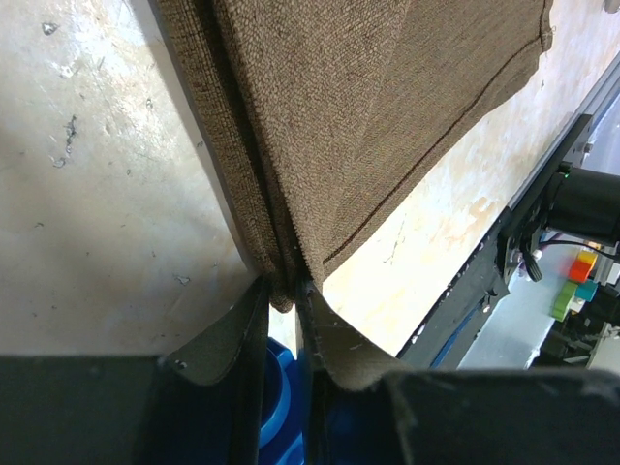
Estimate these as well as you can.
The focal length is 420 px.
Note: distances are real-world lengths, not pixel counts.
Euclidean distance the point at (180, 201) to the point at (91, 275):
3.0 centimeters
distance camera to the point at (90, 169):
9.2 centimeters
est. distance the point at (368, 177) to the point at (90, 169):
11.0 centimeters
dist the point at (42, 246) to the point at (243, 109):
6.0 centimeters
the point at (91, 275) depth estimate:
10.1 centimeters
